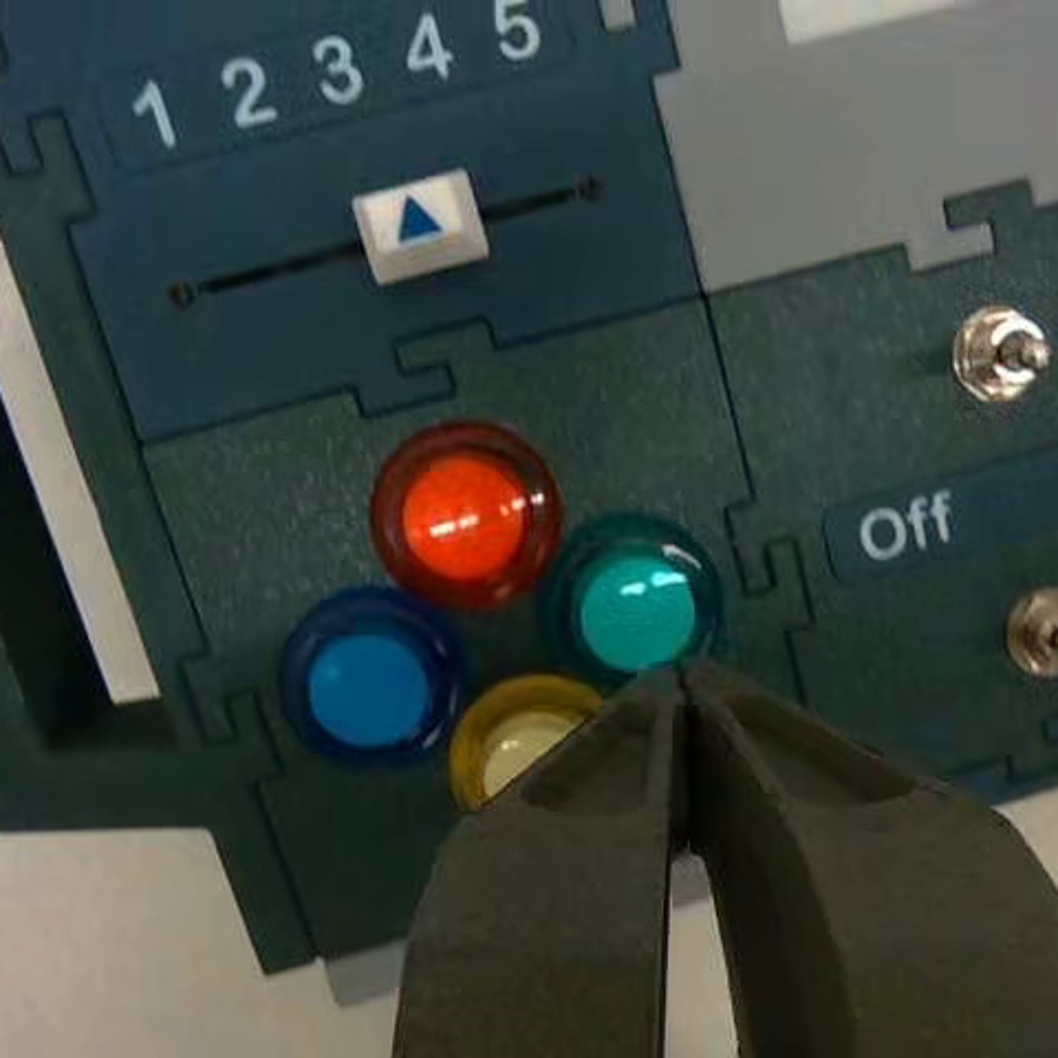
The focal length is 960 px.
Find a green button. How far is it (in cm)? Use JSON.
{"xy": [635, 596], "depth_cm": 16.3}
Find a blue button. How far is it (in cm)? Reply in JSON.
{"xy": [369, 682], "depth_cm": 16.0}
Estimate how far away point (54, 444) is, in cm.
23.7
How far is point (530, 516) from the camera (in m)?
0.161
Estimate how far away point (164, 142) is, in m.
0.152
